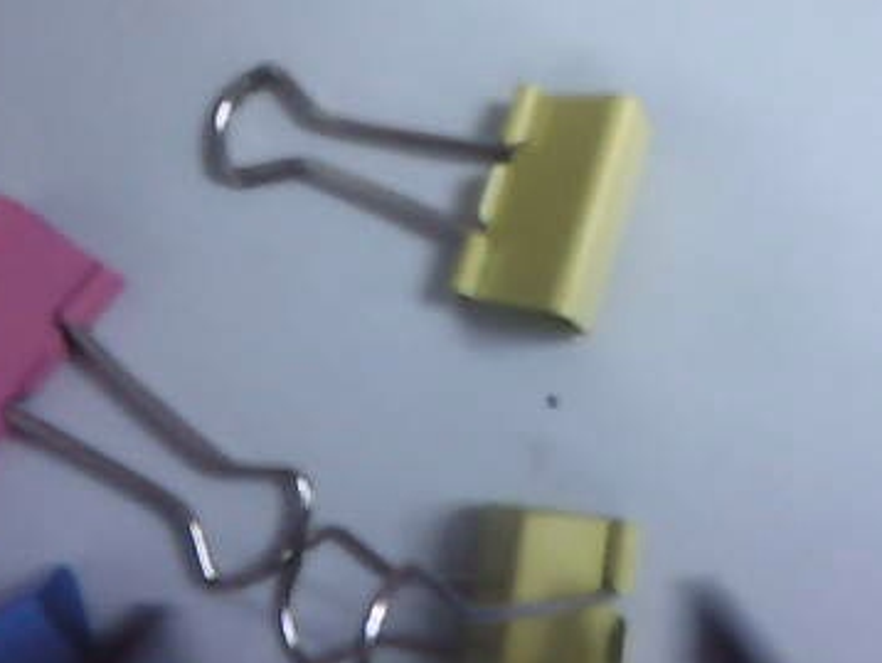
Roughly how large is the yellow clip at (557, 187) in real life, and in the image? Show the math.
Real span ≈ 2.5 cm
Edges: (521, 307), (586, 97)
Apparent span = √((586 − 521)² + (307 − 97)²) = 220 px
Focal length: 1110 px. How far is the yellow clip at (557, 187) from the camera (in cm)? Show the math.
Distance from the camera = focal length × real span / apparent span = 1110 × 2.5 / 220 = 12.6 cm
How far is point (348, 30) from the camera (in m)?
0.13
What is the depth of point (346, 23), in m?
0.13
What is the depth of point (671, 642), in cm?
12.0
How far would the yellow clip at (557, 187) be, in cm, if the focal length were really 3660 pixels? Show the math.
Distance from the camera = focal length × real span / apparent span = 3660 × 2.5 / 220 = 41.6 cm
